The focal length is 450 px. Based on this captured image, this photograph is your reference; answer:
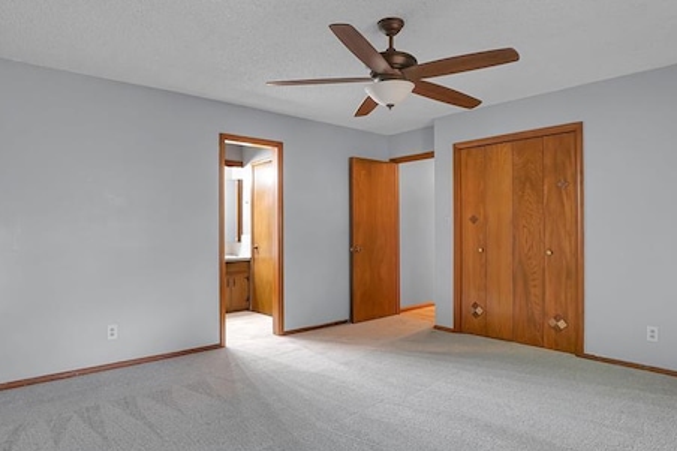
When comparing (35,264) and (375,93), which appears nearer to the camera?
(375,93)

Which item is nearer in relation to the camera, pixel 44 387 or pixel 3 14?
pixel 3 14

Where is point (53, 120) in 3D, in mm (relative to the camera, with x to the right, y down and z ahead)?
(-2226, -819, 3597)

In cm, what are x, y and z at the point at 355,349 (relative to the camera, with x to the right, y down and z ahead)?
(17, 120, 437)

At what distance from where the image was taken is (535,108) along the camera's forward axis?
14.3 feet

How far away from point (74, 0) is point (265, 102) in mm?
2120

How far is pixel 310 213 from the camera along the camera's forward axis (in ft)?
17.4

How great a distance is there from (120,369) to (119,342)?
0.22 metres

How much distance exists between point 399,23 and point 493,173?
249 centimetres

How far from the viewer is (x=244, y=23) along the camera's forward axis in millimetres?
2794

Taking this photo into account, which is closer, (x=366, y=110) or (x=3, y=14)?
(x=3, y=14)

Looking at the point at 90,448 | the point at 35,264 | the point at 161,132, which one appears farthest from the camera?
the point at 161,132

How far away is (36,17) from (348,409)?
3056mm

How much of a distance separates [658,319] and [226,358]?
364 centimetres

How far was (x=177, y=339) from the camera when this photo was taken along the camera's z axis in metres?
4.23

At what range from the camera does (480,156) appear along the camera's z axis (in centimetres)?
485

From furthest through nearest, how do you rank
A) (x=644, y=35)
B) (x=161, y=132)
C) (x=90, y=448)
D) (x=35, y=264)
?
(x=161, y=132) → (x=35, y=264) → (x=644, y=35) → (x=90, y=448)

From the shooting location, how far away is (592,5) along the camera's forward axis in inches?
101

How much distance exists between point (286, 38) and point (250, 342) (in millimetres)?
3040

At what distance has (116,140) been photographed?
3.90 metres

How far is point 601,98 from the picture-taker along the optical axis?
3.92 m

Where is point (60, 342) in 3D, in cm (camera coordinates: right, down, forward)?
(-218, 92, 361)

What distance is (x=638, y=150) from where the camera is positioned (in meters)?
3.70
